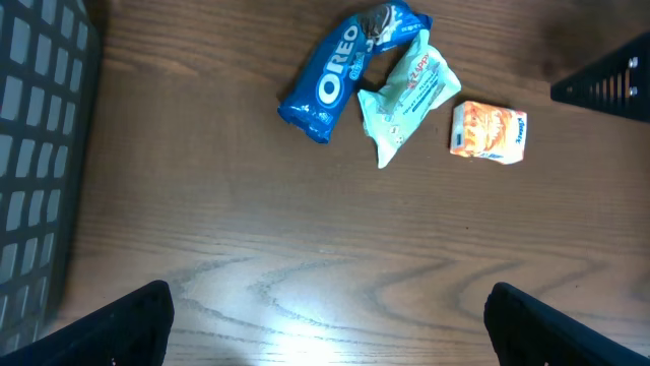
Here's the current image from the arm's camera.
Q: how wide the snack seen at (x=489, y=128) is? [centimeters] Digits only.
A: 7.5
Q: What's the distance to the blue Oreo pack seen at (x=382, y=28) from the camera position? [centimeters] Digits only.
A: 31.8
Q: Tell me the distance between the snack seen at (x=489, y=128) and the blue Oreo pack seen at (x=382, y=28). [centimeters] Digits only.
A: 15.1
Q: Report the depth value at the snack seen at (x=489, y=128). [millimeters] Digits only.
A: 345
